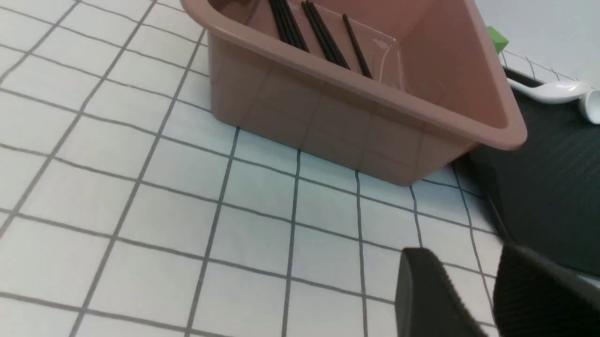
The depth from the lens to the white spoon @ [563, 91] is 51.4 cm.
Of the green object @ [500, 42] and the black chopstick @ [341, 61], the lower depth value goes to the black chopstick.
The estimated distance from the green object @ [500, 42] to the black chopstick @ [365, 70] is 22.1 cm.
